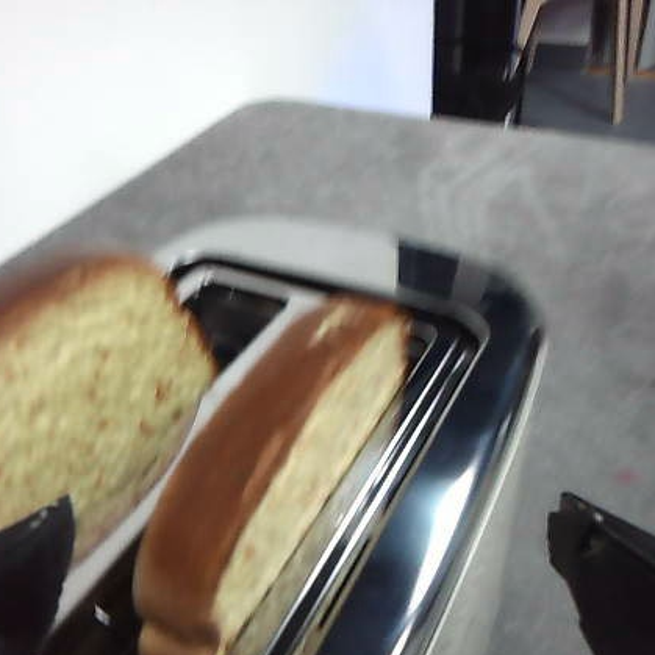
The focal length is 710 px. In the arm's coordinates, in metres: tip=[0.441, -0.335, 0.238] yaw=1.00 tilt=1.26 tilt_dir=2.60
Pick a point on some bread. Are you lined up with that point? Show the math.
Bread: pixel (63, 386)
Where the gripper would land if lowered straight down: (333, 626)
Error right in the picture: about -0.069 m
Error up in the picture: about 0.061 m
Picture right, in the arm's axes = (cos(yaw), sin(yaw)) = (cos(1.00), sin(1.00)) = (0.540, 0.841)
Picture up, in the arm's axes = (-sin(yaw), cos(yaw)) = (-0.841, 0.540)
Move = error right * picture right + error up * picture up = -0.069 * (0.540, 0.841) + 0.061 * (-0.841, 0.540) = (-0.089, -0.025) m
Goal = tip + move = (0.441, -0.335) + (-0.089, -0.025) = (0.352, -0.360) m
Distance to move = sqrt((-0.089)^2 + (-0.025)^2) = 0.092 m
Lined up (within 0.02 m)? 0.092 >= 0.02, so no
